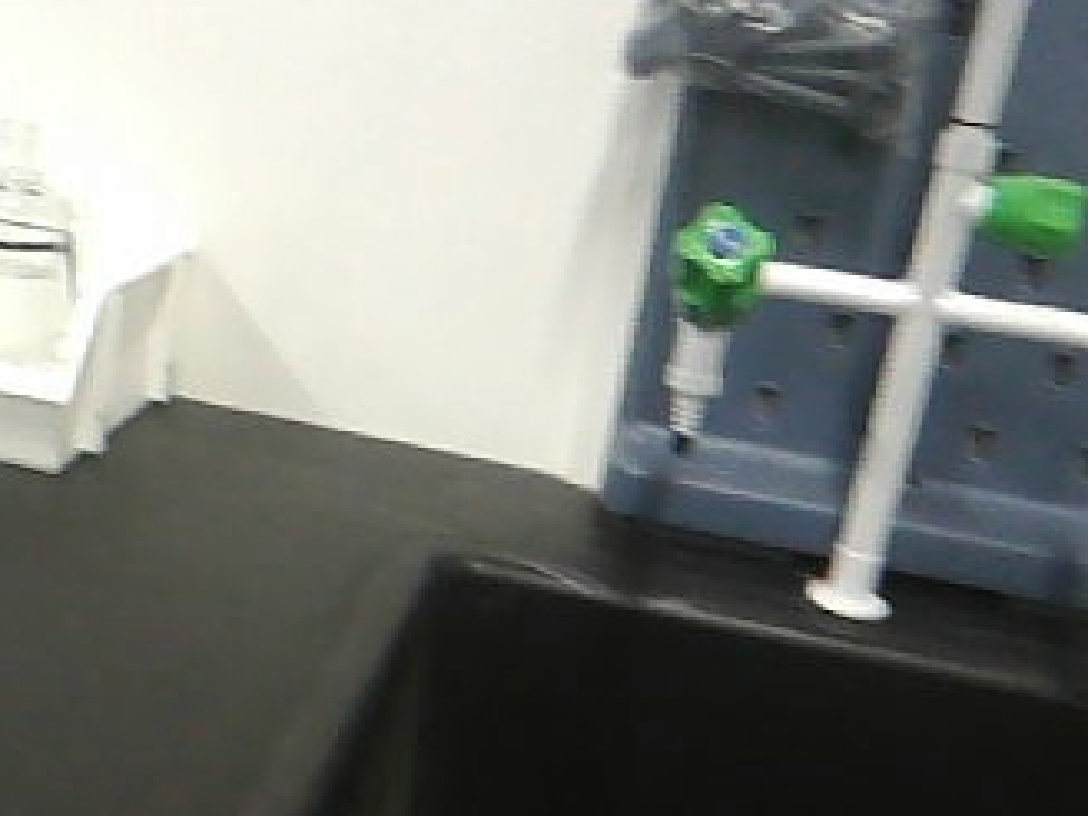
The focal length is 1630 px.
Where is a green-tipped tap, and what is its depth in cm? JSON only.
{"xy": [721, 250], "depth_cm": 75.6}
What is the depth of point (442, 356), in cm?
115.1
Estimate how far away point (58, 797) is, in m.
0.676
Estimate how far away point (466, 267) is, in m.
1.126
